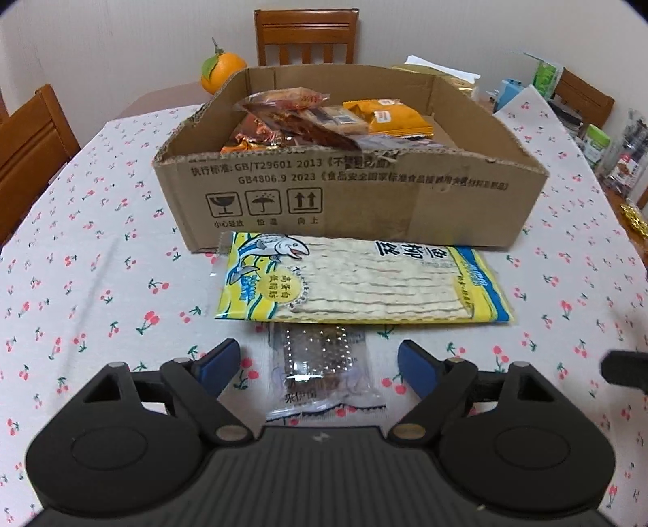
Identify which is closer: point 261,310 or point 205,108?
point 261,310

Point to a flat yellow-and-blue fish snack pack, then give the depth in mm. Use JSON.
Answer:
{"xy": [365, 284], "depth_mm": 160}

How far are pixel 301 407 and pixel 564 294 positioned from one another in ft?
0.730

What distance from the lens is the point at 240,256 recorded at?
17.3 cm

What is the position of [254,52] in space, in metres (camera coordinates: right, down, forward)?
(-0.266, -0.890, 0.965)

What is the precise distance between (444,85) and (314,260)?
0.303 metres

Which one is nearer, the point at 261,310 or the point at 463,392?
the point at 463,392

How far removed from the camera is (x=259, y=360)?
160 mm

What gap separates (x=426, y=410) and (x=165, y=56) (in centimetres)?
145.6

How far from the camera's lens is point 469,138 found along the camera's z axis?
26.4cm

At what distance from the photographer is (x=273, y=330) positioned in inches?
6.36

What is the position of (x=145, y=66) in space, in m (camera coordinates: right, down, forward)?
(-0.776, -0.910, 0.932)

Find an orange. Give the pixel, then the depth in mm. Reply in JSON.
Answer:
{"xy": [221, 73], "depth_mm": 383}

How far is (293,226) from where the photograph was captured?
189mm

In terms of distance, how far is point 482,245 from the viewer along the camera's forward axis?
8.15 inches

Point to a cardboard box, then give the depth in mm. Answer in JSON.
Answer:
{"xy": [352, 203], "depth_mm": 176}

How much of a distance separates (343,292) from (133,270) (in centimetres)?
16.0

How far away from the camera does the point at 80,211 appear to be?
24.5 cm

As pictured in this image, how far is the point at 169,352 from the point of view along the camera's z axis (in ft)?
0.525

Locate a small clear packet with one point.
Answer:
(324, 373)
